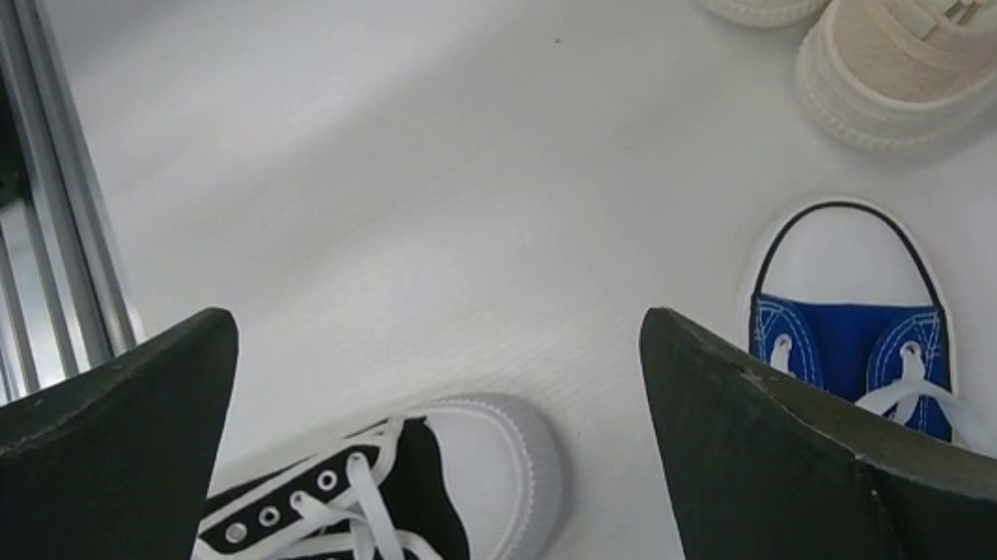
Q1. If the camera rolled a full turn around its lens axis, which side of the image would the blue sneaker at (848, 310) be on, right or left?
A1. Right.

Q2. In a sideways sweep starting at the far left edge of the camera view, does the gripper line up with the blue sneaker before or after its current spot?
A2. After.

